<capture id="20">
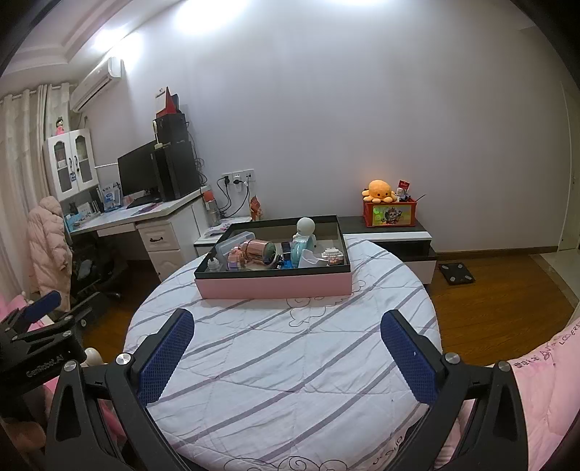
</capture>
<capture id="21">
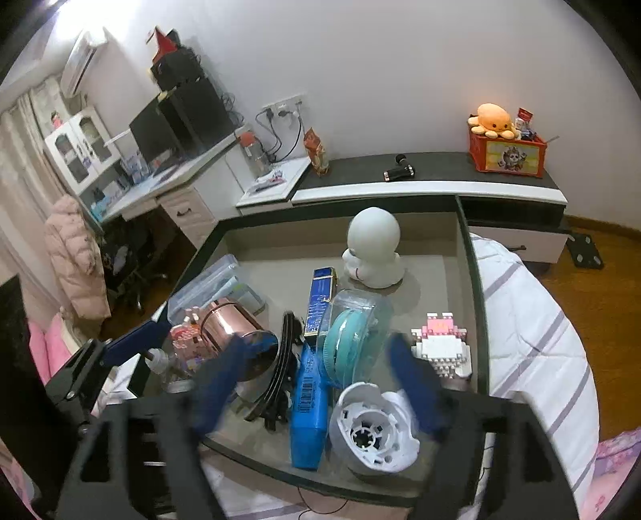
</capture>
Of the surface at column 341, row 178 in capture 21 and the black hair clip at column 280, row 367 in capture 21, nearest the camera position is the black hair clip at column 280, row 367 in capture 21.
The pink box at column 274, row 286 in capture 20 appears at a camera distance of 37.6cm.
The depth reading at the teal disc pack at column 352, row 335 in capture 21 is 14.5cm.
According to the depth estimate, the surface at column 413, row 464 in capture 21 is 11.7cm from the camera.
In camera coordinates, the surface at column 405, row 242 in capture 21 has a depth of 24.0cm.
